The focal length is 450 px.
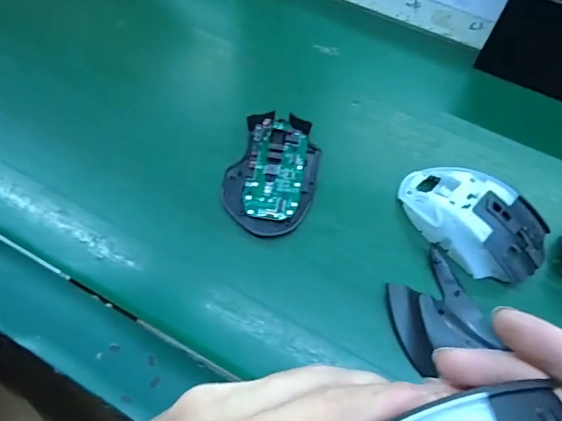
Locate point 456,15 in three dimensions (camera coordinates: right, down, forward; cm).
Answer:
(19.4, -21.7, 49.6)

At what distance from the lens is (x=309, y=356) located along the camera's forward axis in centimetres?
31.2

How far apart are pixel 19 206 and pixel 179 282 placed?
0.146 metres

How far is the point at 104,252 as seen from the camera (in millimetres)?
341

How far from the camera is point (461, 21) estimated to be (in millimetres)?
490

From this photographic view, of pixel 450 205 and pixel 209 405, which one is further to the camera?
pixel 450 205

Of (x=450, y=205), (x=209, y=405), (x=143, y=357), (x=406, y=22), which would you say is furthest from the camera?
(x=406, y=22)

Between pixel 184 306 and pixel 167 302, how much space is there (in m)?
0.013

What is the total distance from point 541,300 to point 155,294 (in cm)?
29.0

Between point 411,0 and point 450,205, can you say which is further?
point 411,0

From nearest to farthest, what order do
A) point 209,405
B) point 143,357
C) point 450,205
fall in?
1. point 209,405
2. point 143,357
3. point 450,205

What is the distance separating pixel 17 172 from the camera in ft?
1.208

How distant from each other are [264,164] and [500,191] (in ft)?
0.610

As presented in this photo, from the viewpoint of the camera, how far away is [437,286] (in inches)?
13.15

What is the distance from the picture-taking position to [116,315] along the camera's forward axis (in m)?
0.323

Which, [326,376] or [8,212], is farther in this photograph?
[8,212]

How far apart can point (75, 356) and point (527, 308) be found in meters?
0.324

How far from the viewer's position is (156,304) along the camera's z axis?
327 millimetres

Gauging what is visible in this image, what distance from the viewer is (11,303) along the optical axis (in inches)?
12.42

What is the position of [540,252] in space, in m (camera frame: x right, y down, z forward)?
(0.196, 0.032, 0.337)

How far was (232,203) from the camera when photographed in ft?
1.180

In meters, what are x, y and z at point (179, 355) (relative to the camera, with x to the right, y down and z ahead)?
(-0.071, 0.101, 0.311)

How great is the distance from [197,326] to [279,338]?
59 mm
